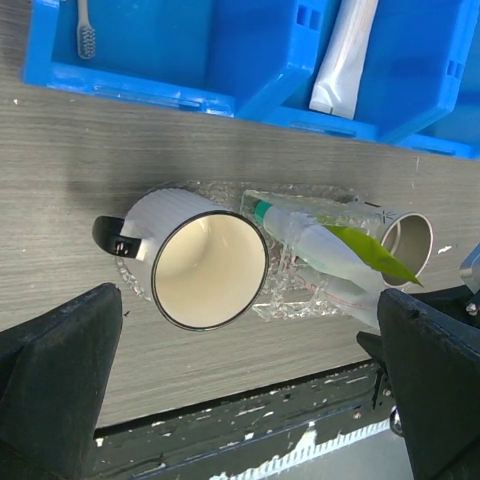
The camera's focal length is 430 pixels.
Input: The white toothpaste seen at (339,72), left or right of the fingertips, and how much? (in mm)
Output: Close to 81 millimeters right.
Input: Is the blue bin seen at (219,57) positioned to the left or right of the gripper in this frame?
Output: Left, judging by the image.
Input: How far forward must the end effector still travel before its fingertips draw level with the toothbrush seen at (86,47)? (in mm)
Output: 217 millimeters or so.
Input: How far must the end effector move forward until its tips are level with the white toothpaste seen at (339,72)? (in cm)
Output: I'd say 29.8 centimeters.
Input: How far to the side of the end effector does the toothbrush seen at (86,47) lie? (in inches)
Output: 4.6 inches left or so.
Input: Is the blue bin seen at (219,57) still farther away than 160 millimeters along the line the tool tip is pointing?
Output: yes
